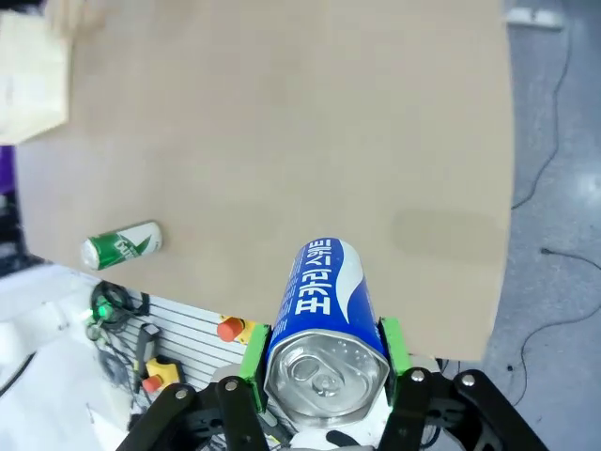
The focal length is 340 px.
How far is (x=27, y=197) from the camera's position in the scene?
30.03 inches

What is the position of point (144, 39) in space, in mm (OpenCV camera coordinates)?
(-270, -331, 475)

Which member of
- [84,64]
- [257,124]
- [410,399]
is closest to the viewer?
[410,399]

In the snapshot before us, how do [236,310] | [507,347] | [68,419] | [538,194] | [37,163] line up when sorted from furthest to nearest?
[68,419] → [507,347] → [538,194] → [37,163] → [236,310]

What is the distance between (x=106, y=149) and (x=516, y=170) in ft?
4.070

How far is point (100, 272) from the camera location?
0.644 metres

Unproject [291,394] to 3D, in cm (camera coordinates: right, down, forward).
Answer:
(-0.4, 6.9, 13.4)

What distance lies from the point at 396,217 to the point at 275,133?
7.25 inches

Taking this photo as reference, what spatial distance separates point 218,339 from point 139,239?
321 millimetres

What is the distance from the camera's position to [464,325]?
377mm

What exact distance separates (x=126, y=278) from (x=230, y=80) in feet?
1.409

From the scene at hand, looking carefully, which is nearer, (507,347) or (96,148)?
(96,148)

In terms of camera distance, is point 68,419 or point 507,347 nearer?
point 507,347

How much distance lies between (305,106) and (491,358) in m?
1.307

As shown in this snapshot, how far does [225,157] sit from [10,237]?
3.288 m

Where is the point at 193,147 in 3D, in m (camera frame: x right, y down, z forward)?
(-0.159, -0.126, 0.476)

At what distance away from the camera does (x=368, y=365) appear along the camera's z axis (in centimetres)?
12.8

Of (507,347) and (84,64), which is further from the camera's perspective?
(507,347)

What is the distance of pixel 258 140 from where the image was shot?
1.421 ft

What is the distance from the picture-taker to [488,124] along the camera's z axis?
12.66 inches

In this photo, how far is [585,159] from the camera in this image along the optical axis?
0.910m

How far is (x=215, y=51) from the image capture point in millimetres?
428

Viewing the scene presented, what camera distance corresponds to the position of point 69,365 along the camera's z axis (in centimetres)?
164.9
